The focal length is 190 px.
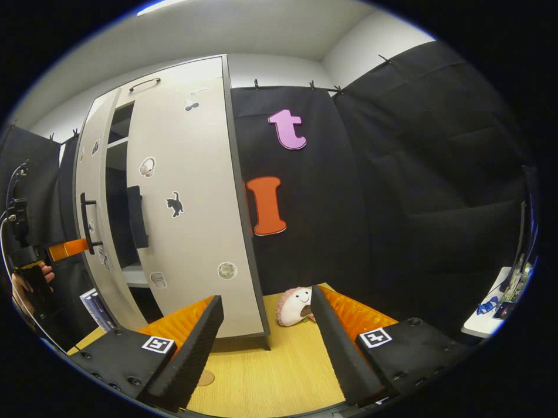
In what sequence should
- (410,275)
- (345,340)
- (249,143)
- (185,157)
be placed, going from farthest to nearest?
(249,143) > (410,275) > (185,157) > (345,340)

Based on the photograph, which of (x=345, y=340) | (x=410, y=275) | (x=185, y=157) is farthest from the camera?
(x=410, y=275)

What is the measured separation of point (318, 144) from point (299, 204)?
0.420 m

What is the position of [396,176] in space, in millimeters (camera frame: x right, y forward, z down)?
(598, 806, -186)

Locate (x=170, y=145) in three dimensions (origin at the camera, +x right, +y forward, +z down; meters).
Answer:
(-0.249, 0.363, -0.171)

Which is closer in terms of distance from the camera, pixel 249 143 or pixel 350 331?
pixel 350 331

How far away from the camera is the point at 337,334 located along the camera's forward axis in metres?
0.077

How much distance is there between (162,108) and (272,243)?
2.669ft

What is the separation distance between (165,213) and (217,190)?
13.3 centimetres

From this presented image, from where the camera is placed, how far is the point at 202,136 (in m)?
0.374

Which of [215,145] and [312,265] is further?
[312,265]

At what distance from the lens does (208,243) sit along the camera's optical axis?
0.370 meters

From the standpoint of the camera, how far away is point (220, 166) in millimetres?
378

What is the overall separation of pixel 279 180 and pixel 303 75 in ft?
3.616

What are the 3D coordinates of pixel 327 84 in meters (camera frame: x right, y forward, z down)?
(0.417, 1.168, -1.134)

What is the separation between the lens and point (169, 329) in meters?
0.075

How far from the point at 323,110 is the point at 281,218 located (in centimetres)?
83.7

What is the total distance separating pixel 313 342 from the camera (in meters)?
0.508

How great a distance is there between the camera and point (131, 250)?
2.034ft

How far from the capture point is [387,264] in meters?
0.852

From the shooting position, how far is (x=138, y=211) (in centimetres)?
33.5

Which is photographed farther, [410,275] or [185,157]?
[410,275]

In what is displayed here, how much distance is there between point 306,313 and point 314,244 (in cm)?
42.7
